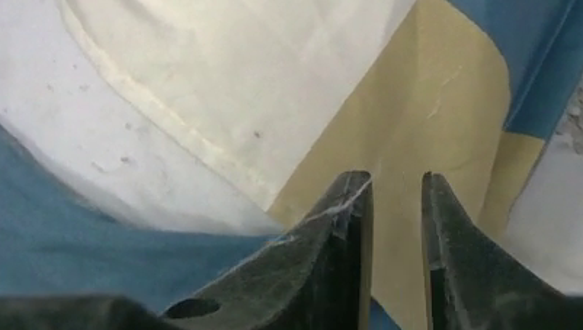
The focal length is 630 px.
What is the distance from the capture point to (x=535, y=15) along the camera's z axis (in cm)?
23.6

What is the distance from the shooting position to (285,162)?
209mm

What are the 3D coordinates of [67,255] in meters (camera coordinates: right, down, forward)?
(-0.067, 0.027, 0.212)

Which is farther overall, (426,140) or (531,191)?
(531,191)

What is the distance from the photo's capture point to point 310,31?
0.696 ft

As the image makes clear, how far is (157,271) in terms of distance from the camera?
8.14 inches

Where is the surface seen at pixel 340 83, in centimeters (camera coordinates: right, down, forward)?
(1.7, -2.8, 21.3)

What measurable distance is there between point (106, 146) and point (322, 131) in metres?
0.070

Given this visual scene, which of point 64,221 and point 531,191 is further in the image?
point 531,191

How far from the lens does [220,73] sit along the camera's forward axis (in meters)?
0.213

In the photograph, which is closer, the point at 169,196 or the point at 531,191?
the point at 169,196

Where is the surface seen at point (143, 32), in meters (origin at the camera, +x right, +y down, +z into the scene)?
(-0.049, -0.045, 0.223)

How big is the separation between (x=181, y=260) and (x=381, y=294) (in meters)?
0.069

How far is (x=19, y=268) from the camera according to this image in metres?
0.220

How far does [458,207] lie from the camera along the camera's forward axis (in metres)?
0.114

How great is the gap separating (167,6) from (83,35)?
0.108 ft

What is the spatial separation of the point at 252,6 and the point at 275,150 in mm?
49

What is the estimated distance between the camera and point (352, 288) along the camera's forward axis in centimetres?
12.6

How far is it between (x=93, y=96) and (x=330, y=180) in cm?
8.5

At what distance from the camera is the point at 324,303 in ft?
0.311

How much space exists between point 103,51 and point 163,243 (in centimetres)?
7.1
